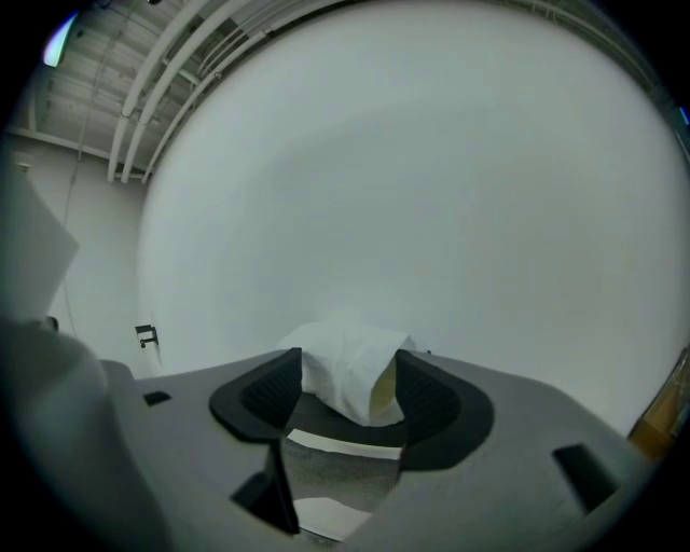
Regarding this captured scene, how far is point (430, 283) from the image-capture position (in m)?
0.150

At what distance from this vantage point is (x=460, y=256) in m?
0.141

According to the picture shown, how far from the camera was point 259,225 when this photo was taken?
0.221 m

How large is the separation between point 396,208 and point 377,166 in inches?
2.34

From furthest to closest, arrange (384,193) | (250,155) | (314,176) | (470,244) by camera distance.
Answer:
(250,155)
(314,176)
(384,193)
(470,244)

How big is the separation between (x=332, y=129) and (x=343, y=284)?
222mm

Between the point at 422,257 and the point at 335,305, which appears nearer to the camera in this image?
the point at 422,257

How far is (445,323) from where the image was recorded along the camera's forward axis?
14.4 centimetres

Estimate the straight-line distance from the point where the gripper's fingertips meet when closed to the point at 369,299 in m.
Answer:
0.075

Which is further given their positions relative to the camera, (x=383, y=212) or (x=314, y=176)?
(x=314, y=176)

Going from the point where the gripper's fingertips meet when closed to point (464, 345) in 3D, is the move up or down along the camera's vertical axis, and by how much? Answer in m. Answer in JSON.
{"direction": "down", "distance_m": 0.024}

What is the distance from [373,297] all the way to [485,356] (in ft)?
0.460

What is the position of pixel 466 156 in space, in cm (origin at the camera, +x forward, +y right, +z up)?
(13.7, 13.8, 13.1)

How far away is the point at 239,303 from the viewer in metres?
0.227

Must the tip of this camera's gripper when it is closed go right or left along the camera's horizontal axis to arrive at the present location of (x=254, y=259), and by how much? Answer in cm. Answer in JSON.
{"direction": "left", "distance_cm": 12.7}

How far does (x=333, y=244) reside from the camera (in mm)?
186

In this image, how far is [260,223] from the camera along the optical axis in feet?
0.725

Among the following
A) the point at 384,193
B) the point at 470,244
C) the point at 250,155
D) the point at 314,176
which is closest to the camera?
the point at 470,244

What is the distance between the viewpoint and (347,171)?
18.3 centimetres

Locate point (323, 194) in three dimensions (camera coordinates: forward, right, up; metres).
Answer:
(0.192, -0.028, 0.096)

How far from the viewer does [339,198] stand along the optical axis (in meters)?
0.185

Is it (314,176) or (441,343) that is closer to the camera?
(441,343)

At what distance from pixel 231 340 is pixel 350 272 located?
239 millimetres

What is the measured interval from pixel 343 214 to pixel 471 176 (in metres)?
0.153

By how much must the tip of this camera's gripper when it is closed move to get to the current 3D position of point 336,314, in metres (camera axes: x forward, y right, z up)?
(0.074, -0.003, 0.004)

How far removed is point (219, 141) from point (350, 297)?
0.499 m

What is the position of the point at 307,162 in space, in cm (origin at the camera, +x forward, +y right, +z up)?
(20.3, -5.4, 15.5)
